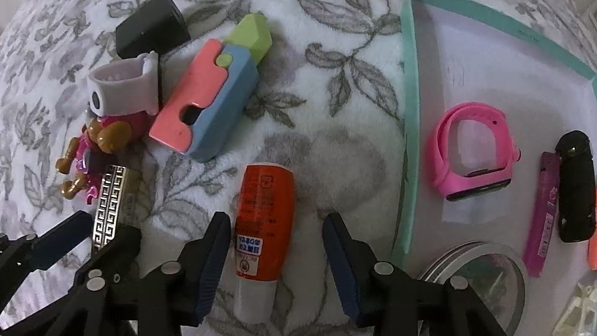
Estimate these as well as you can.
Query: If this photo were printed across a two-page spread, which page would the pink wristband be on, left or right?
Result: Right.
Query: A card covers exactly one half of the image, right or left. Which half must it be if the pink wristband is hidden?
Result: Right.
